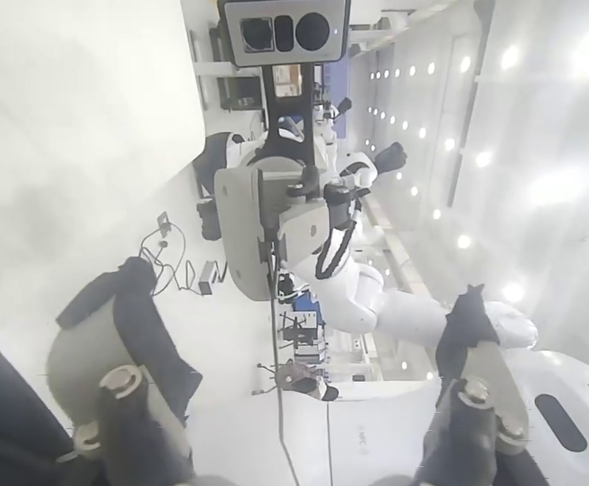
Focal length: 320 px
> Estimate how far from the lens the spot at pixel x=470, y=474 is.
6.0 cm
> How far do you reckon the spot at pixel x=106, y=78 is from the spot at pixel x=563, y=124?
534.4 cm
> Estimate the camera's range to the spot at pixel x=563, y=124.
414.8 cm
